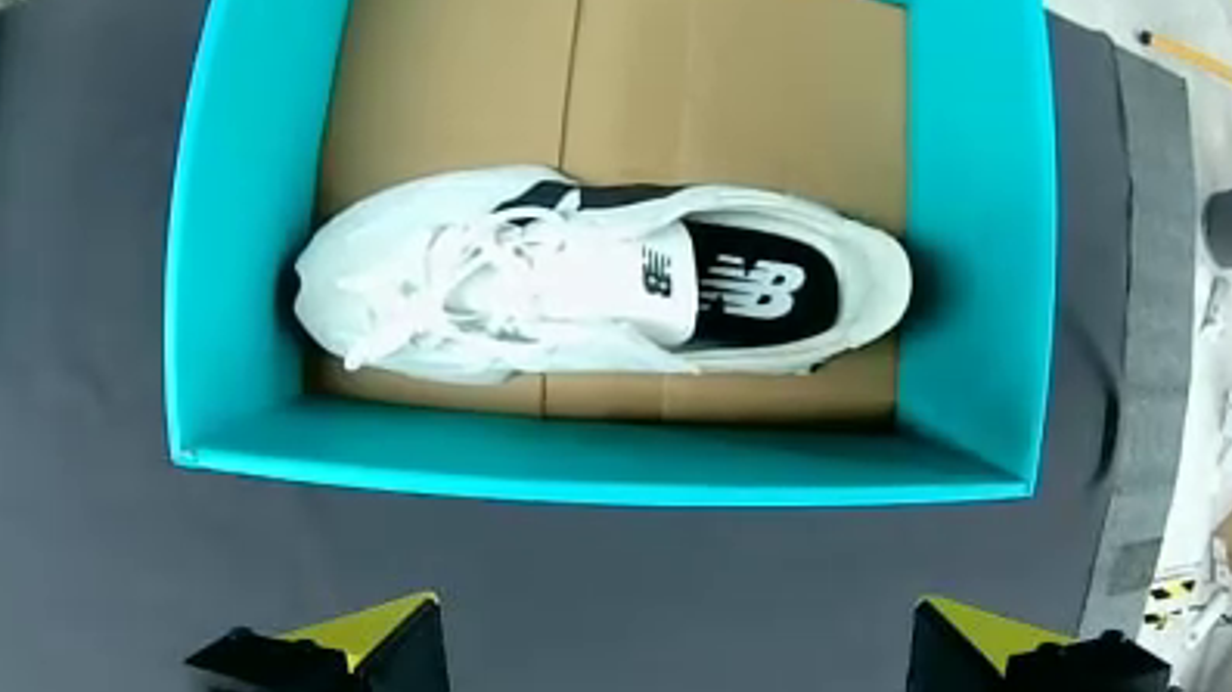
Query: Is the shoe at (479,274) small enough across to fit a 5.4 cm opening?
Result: nope
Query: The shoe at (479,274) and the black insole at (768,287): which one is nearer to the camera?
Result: the shoe
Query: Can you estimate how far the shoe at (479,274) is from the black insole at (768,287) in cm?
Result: 13.8 cm
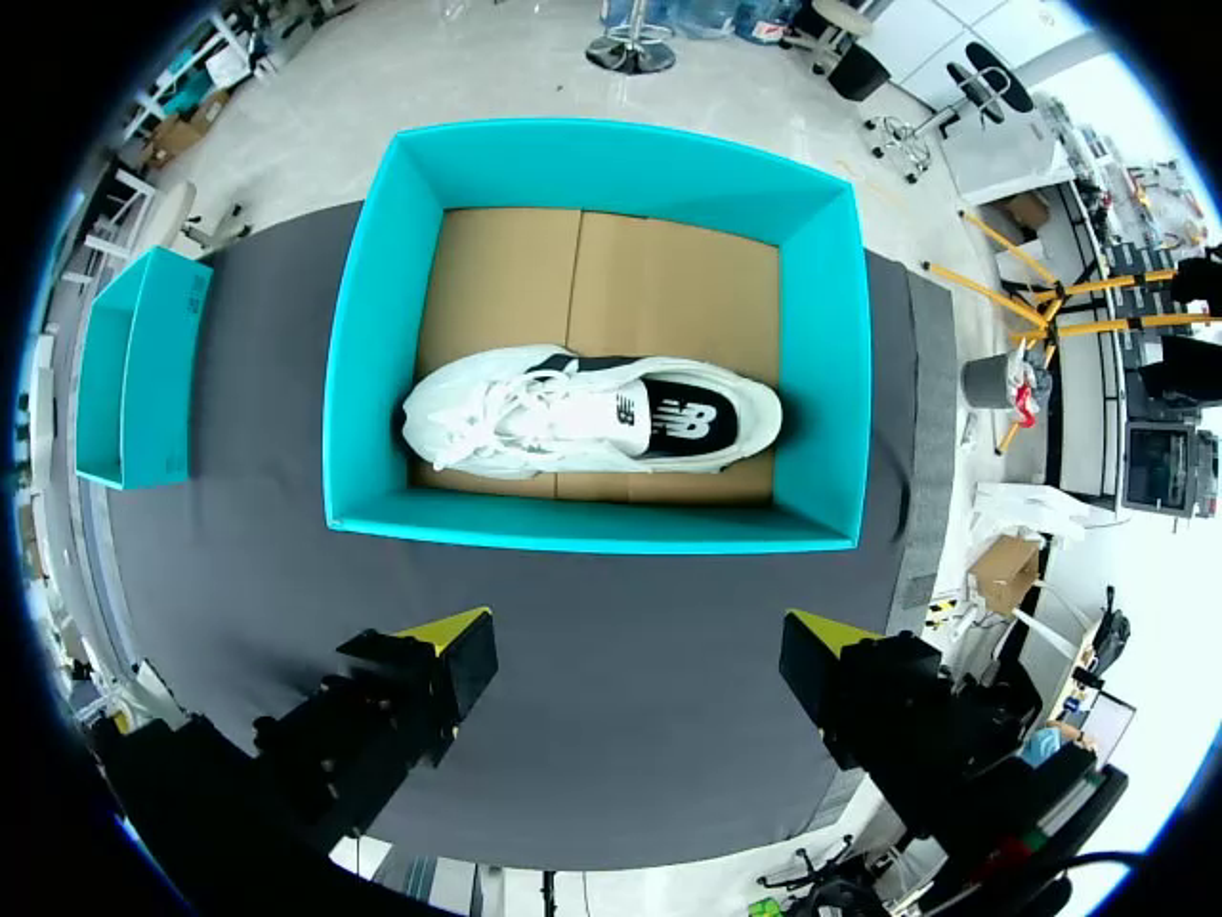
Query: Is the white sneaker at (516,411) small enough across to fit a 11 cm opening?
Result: yep
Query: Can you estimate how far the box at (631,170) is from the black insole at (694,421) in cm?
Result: 21.9 cm
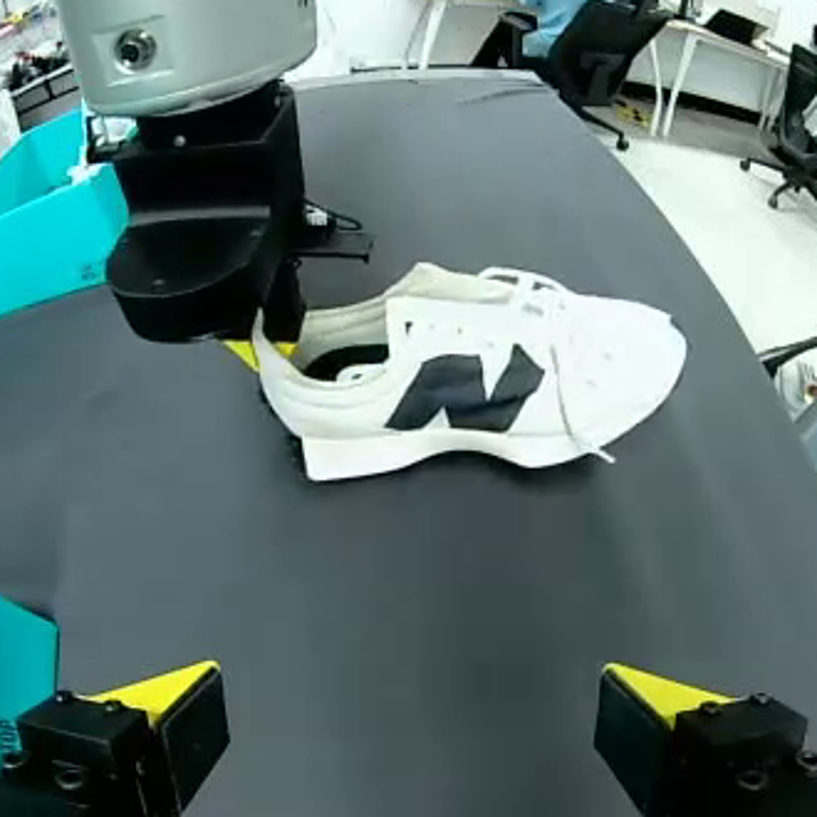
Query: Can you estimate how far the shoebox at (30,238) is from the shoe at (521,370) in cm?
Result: 54.8 cm
